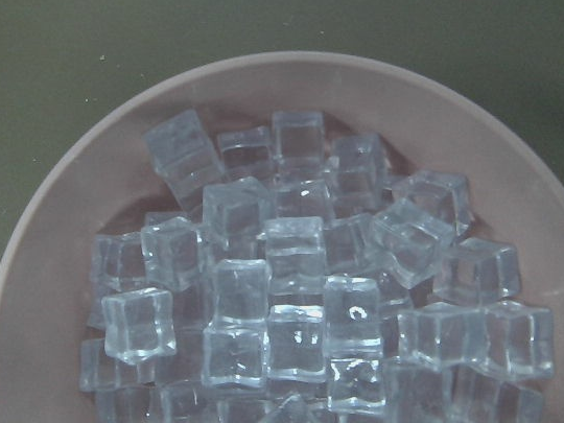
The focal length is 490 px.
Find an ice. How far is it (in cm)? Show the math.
Location: (138, 316)
Opposite edges: (136, 290), (141, 361)
Size in pixels = sqrt((141 - 136)^2 + (361 - 290)^2) = 71 px
Physical size ≈ 2.7 cm
Depth = focal length * physical size / size in pixels = 490 * 2.7 / 71 = 18.6 cm
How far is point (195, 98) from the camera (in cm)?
17.6
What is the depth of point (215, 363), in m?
0.19
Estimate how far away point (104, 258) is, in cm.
19.6
